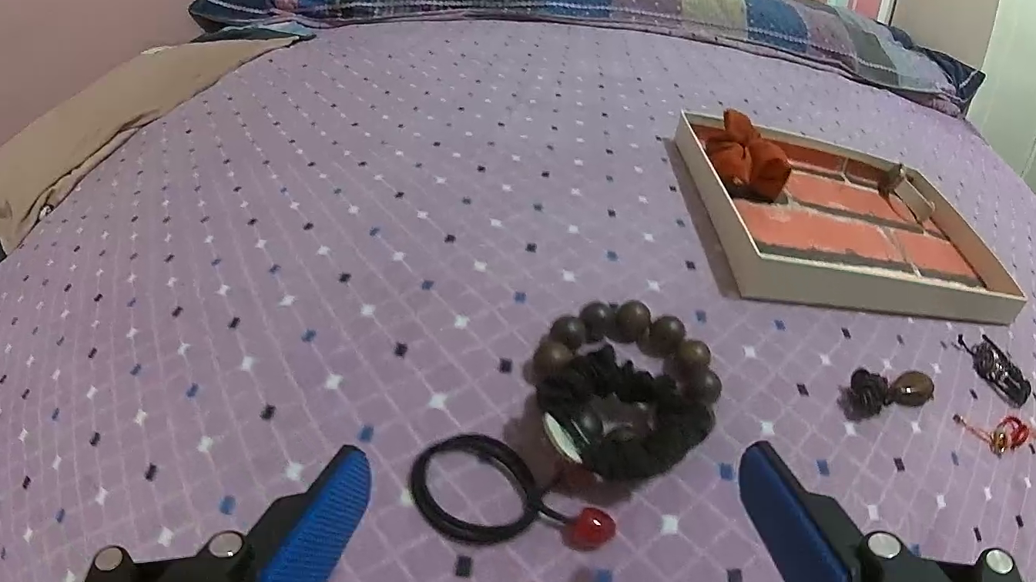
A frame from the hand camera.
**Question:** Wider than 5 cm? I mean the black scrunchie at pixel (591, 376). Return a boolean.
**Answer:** true

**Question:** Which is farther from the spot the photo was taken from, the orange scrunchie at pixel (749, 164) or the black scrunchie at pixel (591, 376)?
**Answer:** the orange scrunchie

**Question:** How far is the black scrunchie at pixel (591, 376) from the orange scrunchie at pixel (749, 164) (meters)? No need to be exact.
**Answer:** 0.27 m

